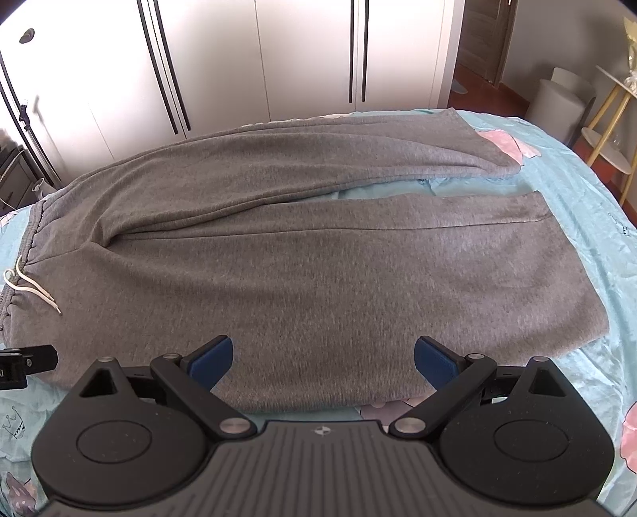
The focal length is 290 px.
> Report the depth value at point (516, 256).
32.7 cm
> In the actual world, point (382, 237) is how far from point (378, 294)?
7.9 cm
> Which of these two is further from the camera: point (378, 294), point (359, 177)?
point (359, 177)
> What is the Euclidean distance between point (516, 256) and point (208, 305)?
37.5 cm
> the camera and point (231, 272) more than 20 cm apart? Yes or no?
yes
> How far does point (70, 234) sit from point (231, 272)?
28.6 cm
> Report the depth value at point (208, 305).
29.7 cm
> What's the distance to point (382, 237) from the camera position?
34.6 cm
